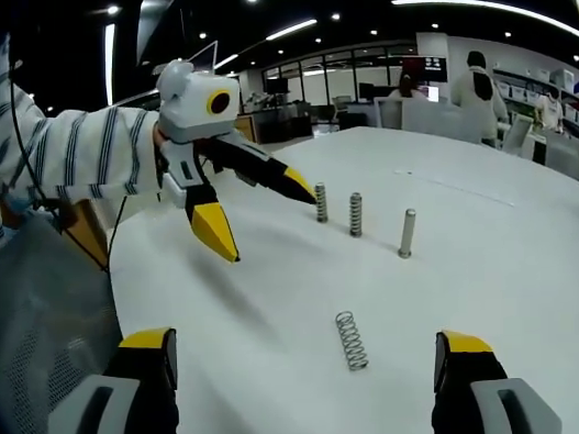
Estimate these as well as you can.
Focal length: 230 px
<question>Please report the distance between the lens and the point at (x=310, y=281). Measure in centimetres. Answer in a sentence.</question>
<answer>Measured from the camera, the point at (x=310, y=281) is 24.0 centimetres away.</answer>
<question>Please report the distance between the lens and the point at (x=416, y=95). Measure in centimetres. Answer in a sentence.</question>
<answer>Measured from the camera, the point at (x=416, y=95) is 169.1 centimetres away.</answer>
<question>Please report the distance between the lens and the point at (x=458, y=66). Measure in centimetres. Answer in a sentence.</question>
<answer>Measured from the camera, the point at (x=458, y=66) is 307.7 centimetres away.</answer>
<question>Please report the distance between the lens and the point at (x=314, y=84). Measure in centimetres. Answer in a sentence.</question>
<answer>Measured from the camera, the point at (x=314, y=84) is 528.8 centimetres away.</answer>
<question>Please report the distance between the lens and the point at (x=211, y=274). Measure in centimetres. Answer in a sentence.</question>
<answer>Measured from the camera, the point at (x=211, y=274) is 27.4 centimetres away.</answer>
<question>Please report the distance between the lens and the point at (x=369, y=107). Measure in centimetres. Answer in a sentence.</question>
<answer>Measured from the camera, the point at (x=369, y=107) is 406.2 centimetres away.</answer>
